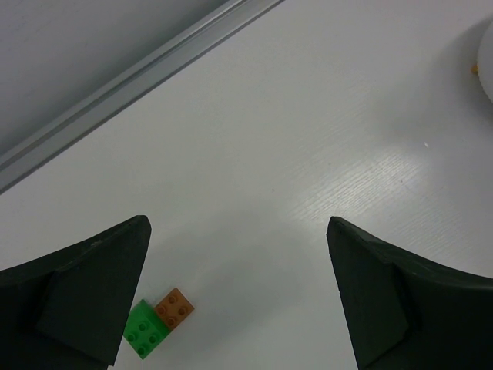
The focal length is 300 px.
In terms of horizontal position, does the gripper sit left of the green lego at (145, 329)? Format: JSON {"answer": false}
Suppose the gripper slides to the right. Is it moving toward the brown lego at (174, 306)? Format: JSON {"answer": false}
